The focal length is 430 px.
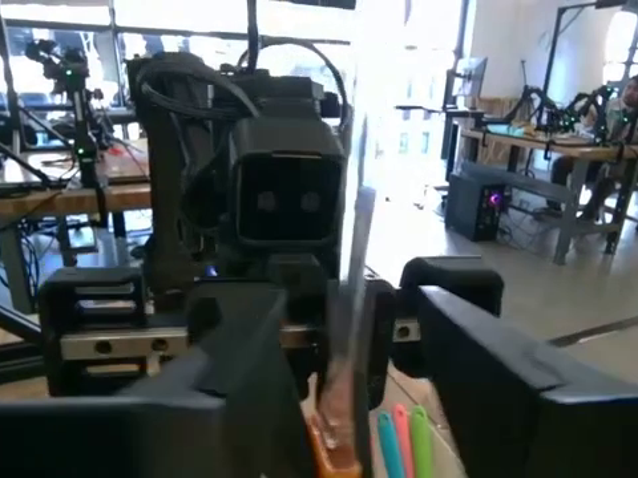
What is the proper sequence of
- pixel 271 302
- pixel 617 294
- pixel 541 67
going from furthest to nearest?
pixel 541 67, pixel 617 294, pixel 271 302

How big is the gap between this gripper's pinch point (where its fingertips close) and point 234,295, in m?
0.06

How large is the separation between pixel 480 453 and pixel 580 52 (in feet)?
15.07

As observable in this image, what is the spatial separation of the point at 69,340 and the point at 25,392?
0.52 metres

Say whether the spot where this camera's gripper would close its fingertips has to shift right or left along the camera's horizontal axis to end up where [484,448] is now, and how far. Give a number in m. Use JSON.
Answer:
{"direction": "right", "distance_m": 0.018}

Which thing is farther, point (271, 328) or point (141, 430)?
point (271, 328)

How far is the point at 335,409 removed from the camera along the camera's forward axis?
0.13 metres

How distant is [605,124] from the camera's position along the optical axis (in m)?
3.10

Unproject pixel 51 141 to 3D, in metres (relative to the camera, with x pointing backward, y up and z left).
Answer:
(-2.359, 0.537, 1.472)

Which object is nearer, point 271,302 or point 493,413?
point 493,413

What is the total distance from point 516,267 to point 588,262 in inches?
23.77

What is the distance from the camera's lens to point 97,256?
2752mm

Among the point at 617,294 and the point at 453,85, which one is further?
the point at 453,85

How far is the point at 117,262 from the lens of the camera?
2683 millimetres

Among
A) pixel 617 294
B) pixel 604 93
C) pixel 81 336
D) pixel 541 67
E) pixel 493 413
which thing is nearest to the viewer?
pixel 493 413

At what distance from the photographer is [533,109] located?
3.65 meters

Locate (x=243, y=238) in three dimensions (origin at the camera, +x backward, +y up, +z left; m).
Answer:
(-0.189, 0.000, 0.033)

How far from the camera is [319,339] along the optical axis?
0.17 metres

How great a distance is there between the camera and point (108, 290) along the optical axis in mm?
164

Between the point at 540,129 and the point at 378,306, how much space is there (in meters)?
3.84

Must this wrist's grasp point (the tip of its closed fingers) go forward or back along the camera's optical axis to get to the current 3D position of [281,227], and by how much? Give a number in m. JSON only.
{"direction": "forward", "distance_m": 0.080}

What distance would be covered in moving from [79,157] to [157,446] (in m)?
1.77

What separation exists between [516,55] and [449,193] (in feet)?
5.75

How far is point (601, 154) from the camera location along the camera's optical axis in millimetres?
2972

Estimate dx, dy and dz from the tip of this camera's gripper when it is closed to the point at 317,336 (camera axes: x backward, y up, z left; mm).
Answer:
(-63, -21, 12)

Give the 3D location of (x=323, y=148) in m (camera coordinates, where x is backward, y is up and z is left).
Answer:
(-0.172, 0.036, -0.002)

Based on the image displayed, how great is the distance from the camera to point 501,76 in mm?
4376
